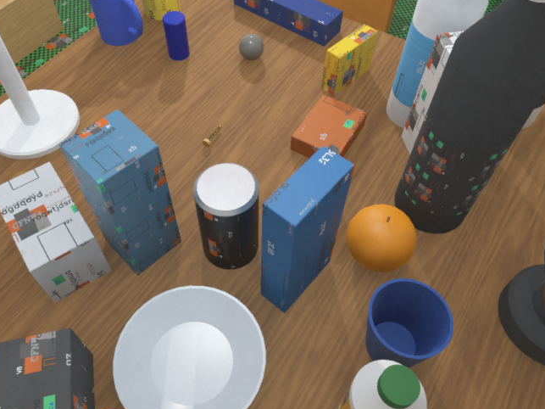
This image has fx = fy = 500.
As far as I can tell, the box @ (303, 226) is forty-two centimetres from the camera.
The camera depth at the mug @ (117, 10) is seventy-five centimetres.
The picture puts the cylinder @ (176, 36) at a depth of seventy-four centimetres.
The segment joining the cylinder @ (176, 36) and the mug @ (117, 10) has a length of ten centimetres.
Of the spot at (297, 19) and the spot at (80, 218), nearest the camera position is the spot at (80, 218).
Comparing the spot at (33, 64) with the spot at (41, 97), the object at greater depth is the spot at (33, 64).
In this image, the depth of the spot at (348, 72) is roughly seventy-three centimetres.
